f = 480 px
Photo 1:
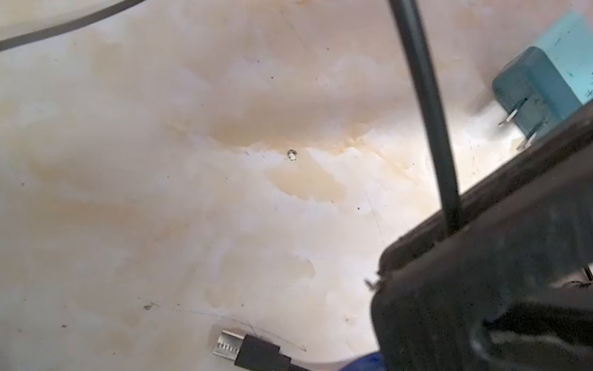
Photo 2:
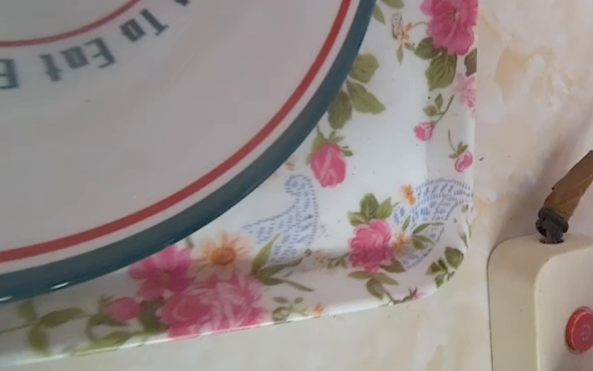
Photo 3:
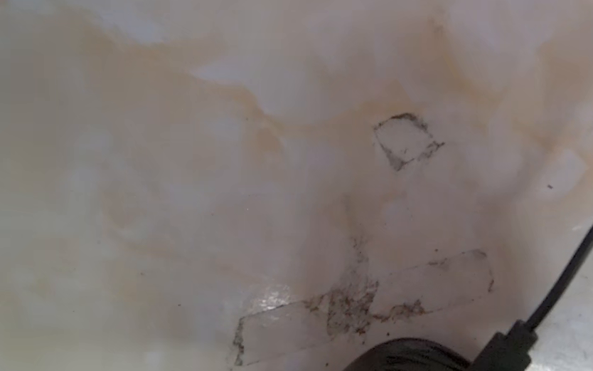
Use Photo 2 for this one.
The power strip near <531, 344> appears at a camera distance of 16.3 cm.
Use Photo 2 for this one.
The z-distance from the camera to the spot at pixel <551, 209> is 17.7 cm.
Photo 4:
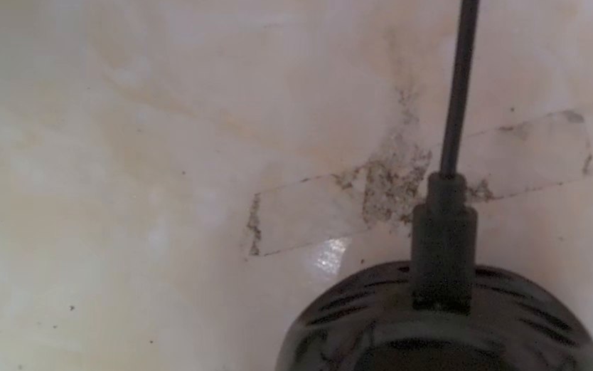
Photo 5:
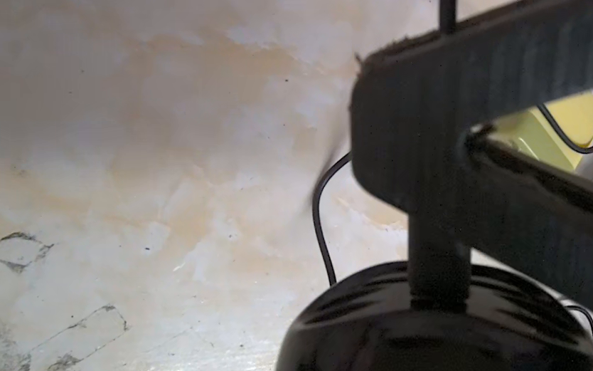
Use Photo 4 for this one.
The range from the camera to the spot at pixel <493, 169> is 7.9 cm.
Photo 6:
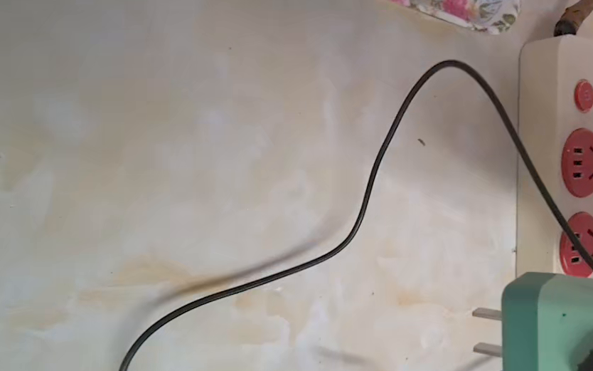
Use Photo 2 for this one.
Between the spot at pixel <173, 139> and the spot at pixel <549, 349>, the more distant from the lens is the spot at pixel <549, 349>.
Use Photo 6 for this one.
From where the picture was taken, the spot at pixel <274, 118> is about 20.7 cm away.
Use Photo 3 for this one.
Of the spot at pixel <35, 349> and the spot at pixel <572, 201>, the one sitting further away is the spot at pixel <35, 349>.
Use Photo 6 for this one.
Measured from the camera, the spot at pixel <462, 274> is 24.6 cm away.
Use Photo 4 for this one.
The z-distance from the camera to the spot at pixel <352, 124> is 8.7 cm.
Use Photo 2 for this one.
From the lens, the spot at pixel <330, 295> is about 15.3 cm away.
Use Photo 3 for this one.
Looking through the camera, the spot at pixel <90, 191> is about 12.7 cm away.
